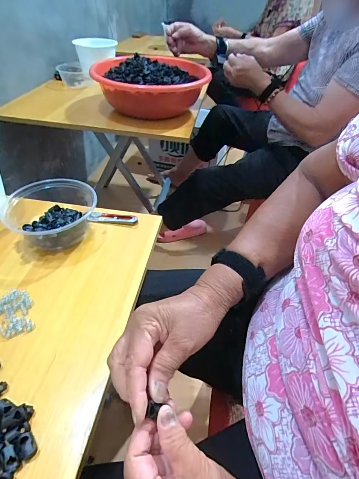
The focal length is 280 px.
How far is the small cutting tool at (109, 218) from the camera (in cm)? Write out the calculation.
Edges: (89, 216), (137, 220)
Real size across the line of sight ≈ 8.5 cm
Apparent size = √((137 - 89)² + (220 - 216)²) = 48 px
Distance = focal length × real size / apparent size = 280 × 8.5 / 48 = 49.6 cm
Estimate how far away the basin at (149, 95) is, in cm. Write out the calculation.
Edges: (89, 75), (211, 75)
Real size across the line of sight ≈ 36.6 cm
Apparent size = 211 - 89 = 122 px
Distance = focal length × real size / apparent size = 280 × 36.6 / 122 = 84.0 cm
